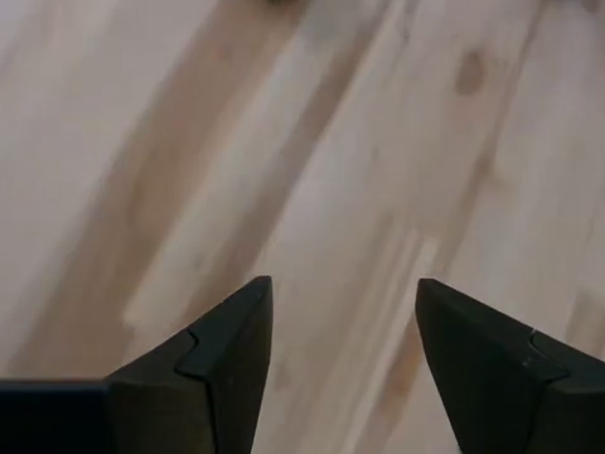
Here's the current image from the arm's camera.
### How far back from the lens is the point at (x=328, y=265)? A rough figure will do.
217 mm.

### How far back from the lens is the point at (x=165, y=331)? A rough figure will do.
193 mm.

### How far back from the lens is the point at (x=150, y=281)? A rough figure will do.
196 mm.

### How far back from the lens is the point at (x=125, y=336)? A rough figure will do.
189 mm.

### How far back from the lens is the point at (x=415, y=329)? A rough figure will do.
221 mm.

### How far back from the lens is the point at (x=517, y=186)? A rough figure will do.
253 mm.

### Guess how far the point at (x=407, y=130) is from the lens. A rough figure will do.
243 mm.

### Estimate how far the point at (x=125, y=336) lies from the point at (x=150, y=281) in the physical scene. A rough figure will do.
27 mm.

